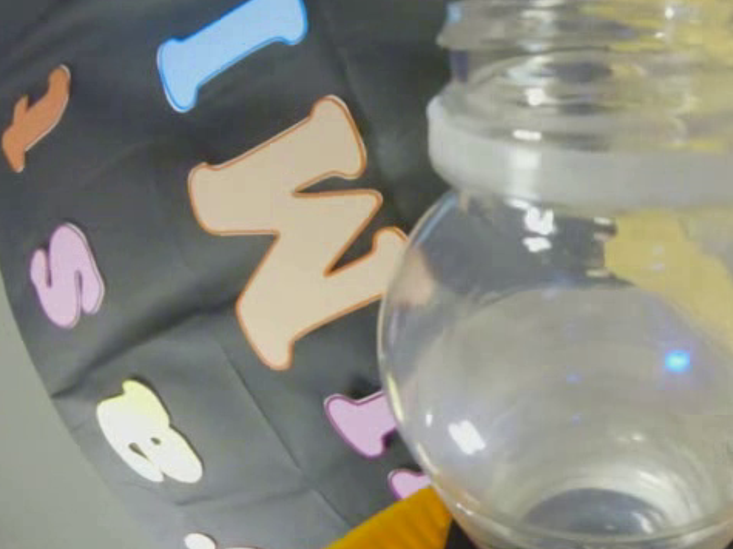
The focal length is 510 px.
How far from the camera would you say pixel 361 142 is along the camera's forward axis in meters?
0.693

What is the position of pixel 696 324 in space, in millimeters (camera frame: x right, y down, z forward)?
(40, 7, 52)

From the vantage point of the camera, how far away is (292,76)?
0.719 m

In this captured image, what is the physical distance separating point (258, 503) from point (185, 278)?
0.464 m

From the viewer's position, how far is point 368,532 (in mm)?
109

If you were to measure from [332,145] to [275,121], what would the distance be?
11.2 cm

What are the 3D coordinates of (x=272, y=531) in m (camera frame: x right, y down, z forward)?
(-0.245, 0.542, 0.866)

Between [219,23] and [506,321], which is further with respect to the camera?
[219,23]

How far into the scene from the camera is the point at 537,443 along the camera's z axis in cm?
6.2

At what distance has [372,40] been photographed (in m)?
0.673

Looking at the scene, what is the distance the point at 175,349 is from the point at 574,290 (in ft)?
2.872

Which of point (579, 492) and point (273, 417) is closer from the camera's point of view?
point (579, 492)

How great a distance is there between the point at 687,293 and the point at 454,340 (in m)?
0.033

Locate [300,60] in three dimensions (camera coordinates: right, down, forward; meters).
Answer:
(-0.133, -0.356, 0.713)

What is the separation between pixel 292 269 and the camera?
29.31 inches

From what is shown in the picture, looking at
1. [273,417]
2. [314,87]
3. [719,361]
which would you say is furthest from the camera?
[273,417]

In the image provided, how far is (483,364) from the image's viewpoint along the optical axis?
0.218 ft

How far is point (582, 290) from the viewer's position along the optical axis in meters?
0.058

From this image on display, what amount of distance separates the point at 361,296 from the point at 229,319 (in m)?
0.235

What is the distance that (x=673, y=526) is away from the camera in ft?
0.182

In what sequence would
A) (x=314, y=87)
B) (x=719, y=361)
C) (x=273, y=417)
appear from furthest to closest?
(x=273, y=417) → (x=314, y=87) → (x=719, y=361)

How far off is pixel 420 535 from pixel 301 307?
2.140 ft
